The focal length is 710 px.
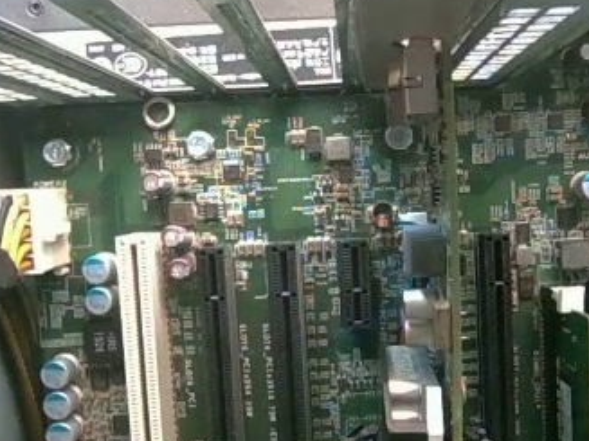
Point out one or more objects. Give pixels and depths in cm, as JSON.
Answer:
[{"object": "green motherboard", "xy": [296, 161], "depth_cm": 21.2}]

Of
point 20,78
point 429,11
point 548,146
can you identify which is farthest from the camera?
point 548,146

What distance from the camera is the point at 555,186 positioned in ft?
0.672

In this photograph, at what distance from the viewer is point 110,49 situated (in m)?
0.217

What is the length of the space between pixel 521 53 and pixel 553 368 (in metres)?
0.097

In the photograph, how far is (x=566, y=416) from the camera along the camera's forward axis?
0.643 feet

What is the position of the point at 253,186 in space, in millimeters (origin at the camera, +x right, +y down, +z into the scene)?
(-12, -10, 213)

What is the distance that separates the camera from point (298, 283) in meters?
0.210

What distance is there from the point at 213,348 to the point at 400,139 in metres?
0.083

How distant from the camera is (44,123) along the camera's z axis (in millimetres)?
217

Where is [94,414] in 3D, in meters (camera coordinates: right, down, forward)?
(-0.059, 0.058, 0.219)

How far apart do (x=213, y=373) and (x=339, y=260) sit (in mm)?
51

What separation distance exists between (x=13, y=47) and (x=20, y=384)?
0.375 feet

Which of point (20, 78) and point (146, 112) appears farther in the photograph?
point (146, 112)

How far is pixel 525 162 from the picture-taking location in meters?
0.206

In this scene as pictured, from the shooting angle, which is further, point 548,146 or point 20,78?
point 548,146

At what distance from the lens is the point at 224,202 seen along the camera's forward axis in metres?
0.214

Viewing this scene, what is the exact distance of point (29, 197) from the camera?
0.197 metres
